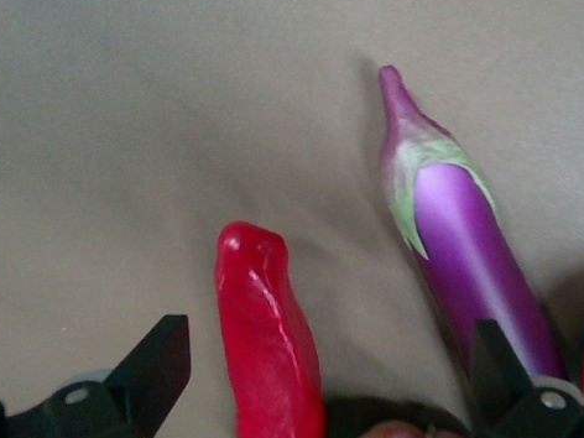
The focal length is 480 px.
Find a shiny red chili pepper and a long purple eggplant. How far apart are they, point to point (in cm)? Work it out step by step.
Shiny red chili pepper: pixel (264, 339), depth ≈ 18.0 cm
Long purple eggplant: pixel (462, 233), depth ≈ 17.5 cm
Offset in the image plane ≈ 8.4 cm
Depth offset = 18.0 - 17.5 = 0.5 cm
Straight-line distance = √(offset in the image plane² + depth offset²) = √(8.4² + 0.5²) = 8.4 cm
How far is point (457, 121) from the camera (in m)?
0.20
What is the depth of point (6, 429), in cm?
10.0
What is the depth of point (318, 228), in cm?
21.6
